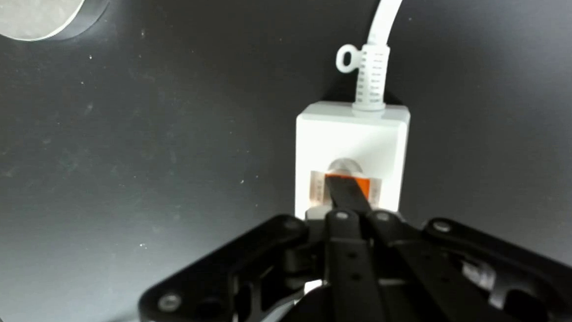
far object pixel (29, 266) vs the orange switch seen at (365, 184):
pixel (29, 266)
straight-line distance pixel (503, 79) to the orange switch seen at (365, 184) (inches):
3
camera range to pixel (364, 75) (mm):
168
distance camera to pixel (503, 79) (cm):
17
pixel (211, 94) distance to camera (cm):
22
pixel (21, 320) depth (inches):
15
